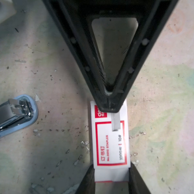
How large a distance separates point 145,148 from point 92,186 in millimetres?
52

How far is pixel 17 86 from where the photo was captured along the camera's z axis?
0.124 m

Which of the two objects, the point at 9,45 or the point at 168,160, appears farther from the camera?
the point at 9,45

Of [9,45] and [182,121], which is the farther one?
[9,45]

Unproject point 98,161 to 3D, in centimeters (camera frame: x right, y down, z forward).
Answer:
(0.1, 4.7, 8.2)

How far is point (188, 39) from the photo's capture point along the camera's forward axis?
0.099 metres

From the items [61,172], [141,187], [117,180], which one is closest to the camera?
[141,187]

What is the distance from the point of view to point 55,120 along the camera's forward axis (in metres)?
0.110

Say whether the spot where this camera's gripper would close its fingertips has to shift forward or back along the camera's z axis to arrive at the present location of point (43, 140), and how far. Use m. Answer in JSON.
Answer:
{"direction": "forward", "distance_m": 0.020}

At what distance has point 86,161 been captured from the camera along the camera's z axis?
9.8 cm

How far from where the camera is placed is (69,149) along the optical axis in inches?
4.05

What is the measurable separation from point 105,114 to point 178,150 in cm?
7.2

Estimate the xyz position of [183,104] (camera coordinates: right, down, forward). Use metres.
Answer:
(0.080, 0.006, 0.090)

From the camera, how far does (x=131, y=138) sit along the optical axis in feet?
0.308

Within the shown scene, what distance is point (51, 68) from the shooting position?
0.392 feet

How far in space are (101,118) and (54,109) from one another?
0.050m

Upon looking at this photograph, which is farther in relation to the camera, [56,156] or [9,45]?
[9,45]

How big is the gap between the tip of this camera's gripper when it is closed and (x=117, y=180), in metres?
0.011

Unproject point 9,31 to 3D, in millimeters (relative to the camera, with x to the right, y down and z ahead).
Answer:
(-91, -65, 136)

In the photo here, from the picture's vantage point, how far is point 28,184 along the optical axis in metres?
0.106

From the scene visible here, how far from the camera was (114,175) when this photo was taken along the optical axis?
79 mm

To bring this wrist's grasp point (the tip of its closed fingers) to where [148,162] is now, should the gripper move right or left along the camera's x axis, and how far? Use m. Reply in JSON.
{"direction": "right", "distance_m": 0.034}

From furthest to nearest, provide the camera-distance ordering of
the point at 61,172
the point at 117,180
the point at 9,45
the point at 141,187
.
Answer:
the point at 9,45
the point at 61,172
the point at 117,180
the point at 141,187

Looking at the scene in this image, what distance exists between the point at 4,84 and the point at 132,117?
134 mm

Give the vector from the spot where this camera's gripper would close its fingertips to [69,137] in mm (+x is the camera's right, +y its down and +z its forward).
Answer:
(-36, -22, 16)

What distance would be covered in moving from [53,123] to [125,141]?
0.070 metres

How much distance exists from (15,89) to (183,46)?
0.561 ft
